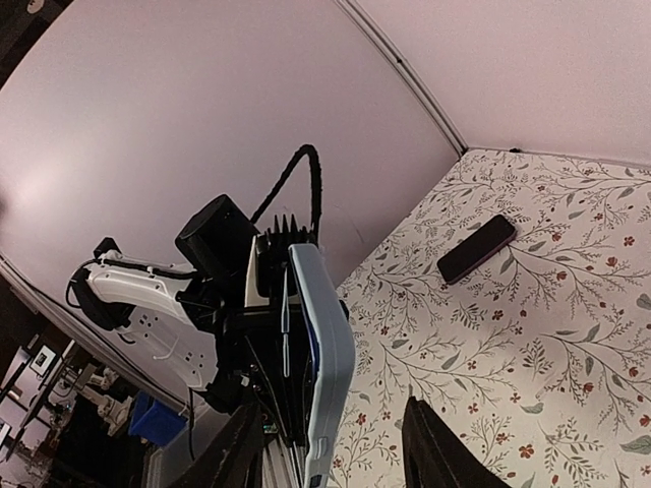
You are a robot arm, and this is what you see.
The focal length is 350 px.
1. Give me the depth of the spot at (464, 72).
Estimated at 0.613 metres.
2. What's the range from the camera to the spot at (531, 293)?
Its depth is about 0.412 metres.
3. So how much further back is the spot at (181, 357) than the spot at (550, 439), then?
0.264 metres more distance.
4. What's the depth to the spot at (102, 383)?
Depth: 1.123 metres.
